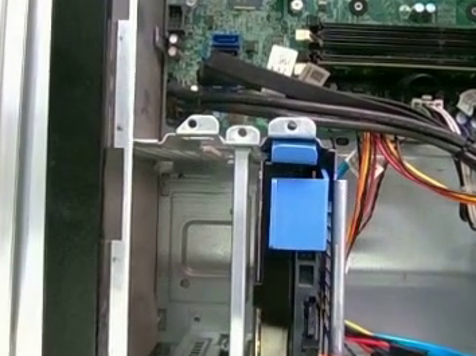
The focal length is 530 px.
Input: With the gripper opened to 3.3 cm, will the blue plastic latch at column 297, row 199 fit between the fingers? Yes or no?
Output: Yes
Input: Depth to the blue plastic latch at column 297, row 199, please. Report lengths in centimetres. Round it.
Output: 19
